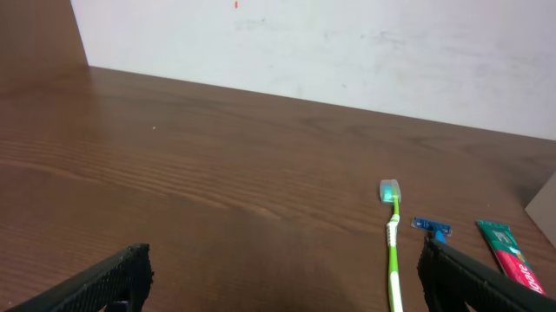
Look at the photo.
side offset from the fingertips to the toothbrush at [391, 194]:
right by 14.0cm
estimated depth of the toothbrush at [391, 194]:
35.5cm
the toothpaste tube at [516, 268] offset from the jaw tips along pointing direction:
12.6cm
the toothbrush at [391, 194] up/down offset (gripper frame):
down by 12.7cm
